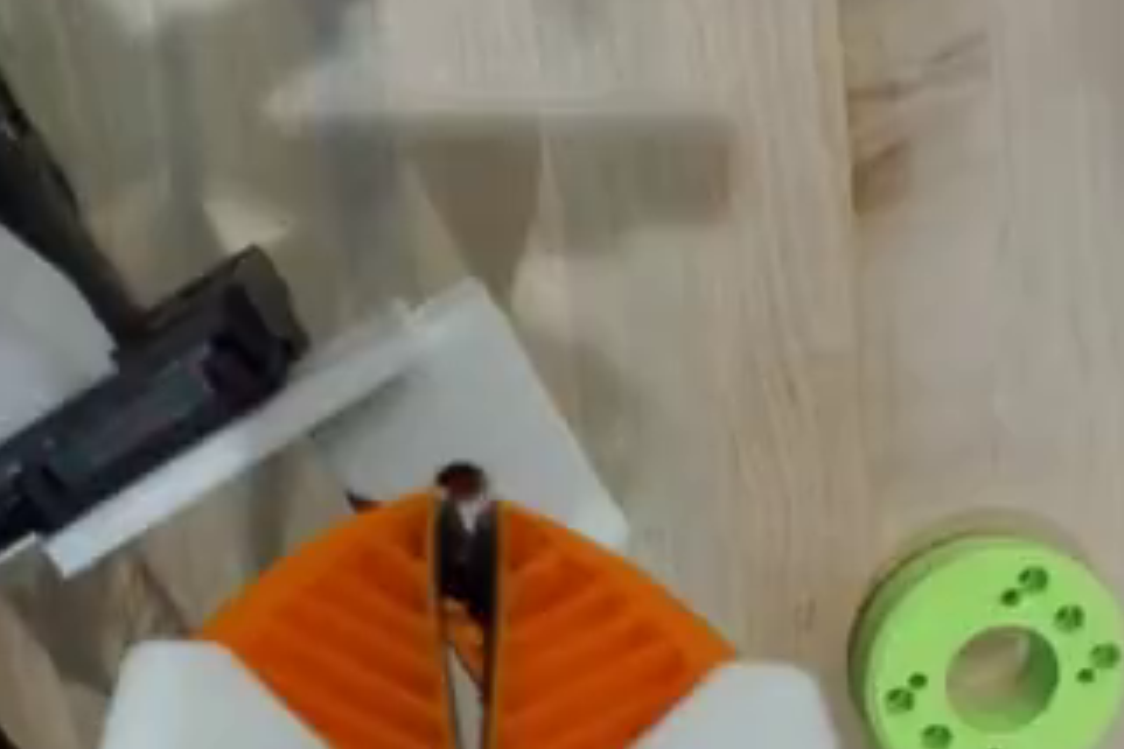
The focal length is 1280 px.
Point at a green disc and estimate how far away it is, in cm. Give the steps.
Pixel: (992, 656)
Edge pixels: (870, 726), (1114, 604)
Size in the image = √((1114 − 870)² + (726 − 604)²) = 273 px
Physical size ≈ 8.7 cm
Depth = focal length × physical size / size in the image = 1280 × 8.7 / 273 = 40.8 cm
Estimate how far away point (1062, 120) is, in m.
0.40
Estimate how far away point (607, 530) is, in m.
0.24
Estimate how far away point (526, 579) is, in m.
0.16
